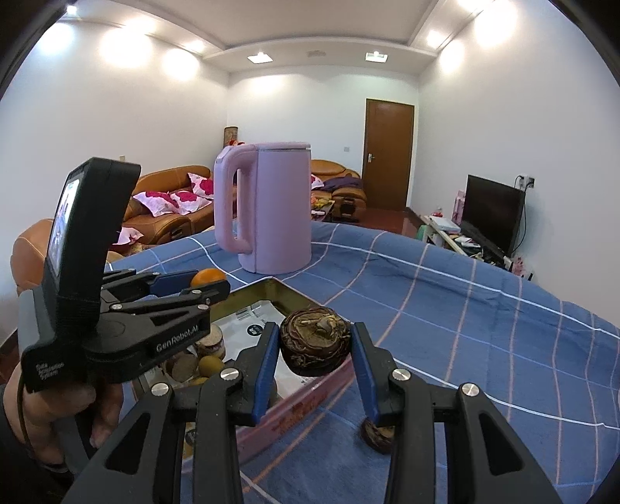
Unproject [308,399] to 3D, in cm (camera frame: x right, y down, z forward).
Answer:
(-0.3, 10.1, 16.1)

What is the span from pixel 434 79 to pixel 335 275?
12.390ft

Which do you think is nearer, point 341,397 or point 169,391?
point 169,391

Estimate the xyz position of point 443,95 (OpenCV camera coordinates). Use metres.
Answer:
(1.719, -2.232, 2.154)

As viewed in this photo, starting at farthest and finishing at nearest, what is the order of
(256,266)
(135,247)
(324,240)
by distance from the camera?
(135,247)
(324,240)
(256,266)

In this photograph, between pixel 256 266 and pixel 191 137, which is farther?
pixel 191 137

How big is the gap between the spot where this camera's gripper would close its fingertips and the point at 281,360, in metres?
0.118

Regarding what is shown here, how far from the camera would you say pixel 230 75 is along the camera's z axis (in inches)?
130.72

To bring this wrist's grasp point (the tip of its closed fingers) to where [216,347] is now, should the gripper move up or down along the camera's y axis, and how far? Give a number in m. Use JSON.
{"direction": "down", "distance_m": 0.042}

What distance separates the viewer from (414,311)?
305mm

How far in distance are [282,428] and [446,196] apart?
295.5 centimetres

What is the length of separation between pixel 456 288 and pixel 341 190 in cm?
305.2

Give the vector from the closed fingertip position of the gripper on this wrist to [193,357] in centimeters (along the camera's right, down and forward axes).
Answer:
(-11.2, 4.8, 6.2)

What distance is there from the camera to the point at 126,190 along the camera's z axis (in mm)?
80

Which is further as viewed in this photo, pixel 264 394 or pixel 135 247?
pixel 135 247

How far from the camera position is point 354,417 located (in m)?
0.172

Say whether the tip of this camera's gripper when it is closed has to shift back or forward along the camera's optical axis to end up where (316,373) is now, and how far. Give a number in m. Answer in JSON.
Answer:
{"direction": "back", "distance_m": 0.022}

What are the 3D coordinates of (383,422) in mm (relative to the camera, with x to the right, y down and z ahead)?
(22, 48, 60)

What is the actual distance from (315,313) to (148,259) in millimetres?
375

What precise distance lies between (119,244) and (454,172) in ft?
10.161

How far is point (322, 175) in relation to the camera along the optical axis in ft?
11.655

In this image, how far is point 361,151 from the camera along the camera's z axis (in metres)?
3.748

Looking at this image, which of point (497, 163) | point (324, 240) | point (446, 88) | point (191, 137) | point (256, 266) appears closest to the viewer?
point (256, 266)

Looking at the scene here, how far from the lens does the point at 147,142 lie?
2118mm

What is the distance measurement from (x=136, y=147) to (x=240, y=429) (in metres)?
3.131

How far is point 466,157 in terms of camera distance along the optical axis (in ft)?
6.163

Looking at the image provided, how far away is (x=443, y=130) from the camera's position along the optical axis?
7.744 feet
